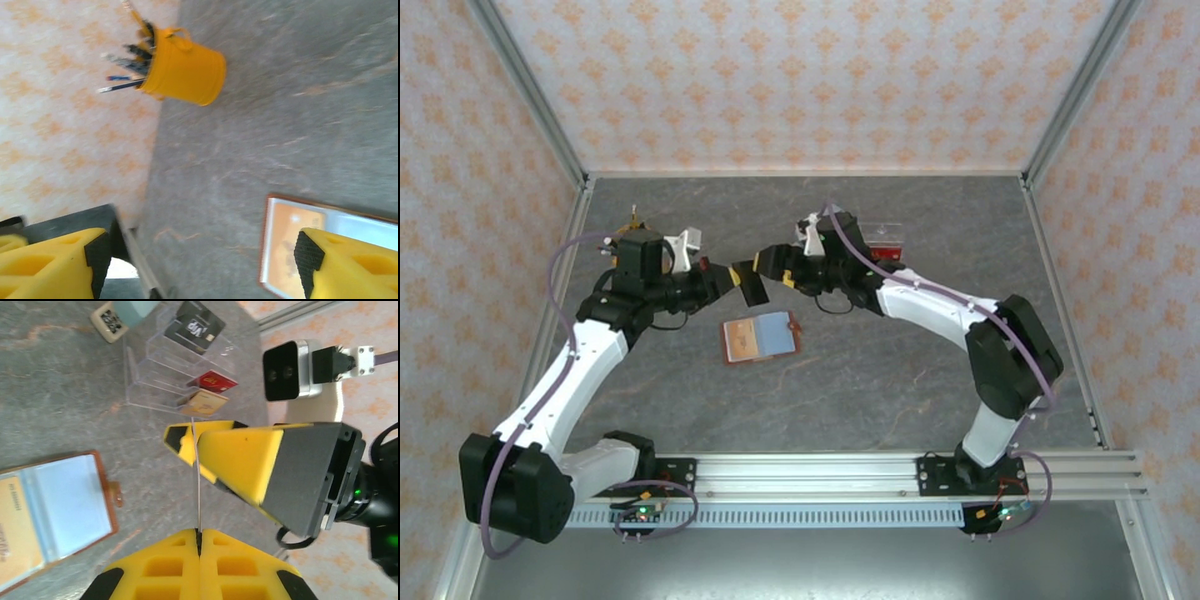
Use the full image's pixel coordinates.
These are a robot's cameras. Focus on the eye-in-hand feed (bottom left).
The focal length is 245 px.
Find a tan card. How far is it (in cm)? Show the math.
Pixel: (13, 513)
Endpoints: (22, 489), (22, 579)
Size in the image = 579 − 489 = 90 px
Physical size ≈ 7.9 cm
Depth = focal length × physical size ÷ size in the image = 245 × 7.9 ÷ 90 = 21.5 cm
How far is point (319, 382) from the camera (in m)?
0.167
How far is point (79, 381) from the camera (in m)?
0.286
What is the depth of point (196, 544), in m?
0.077
